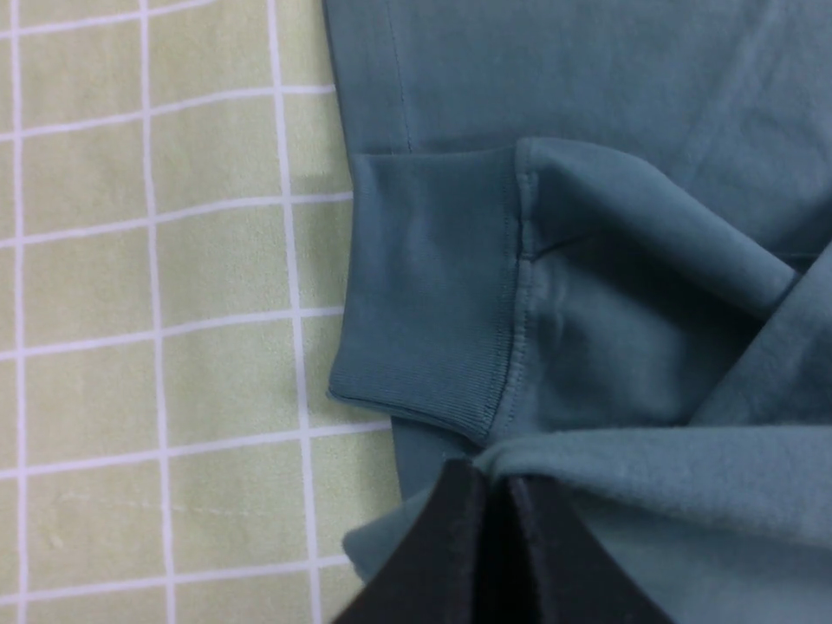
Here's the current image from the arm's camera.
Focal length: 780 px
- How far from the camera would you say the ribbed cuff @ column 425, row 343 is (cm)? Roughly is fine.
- About 25 cm.
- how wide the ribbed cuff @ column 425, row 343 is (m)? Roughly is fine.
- About 0.05 m.
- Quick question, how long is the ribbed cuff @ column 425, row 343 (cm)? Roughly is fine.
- About 9 cm.
